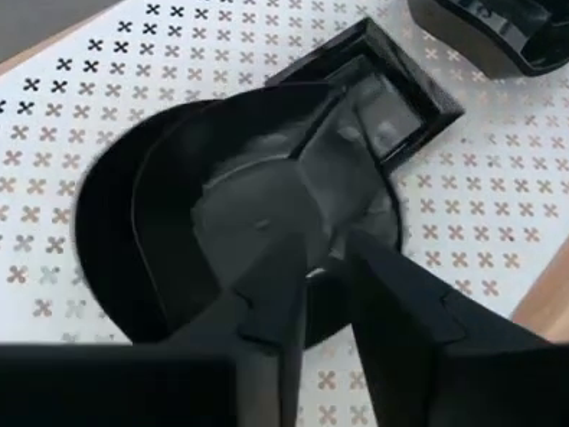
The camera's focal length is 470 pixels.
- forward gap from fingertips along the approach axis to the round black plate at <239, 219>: 2 inches
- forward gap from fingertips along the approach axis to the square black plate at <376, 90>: 4 inches
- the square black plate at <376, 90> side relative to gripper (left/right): right
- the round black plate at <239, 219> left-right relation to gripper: left
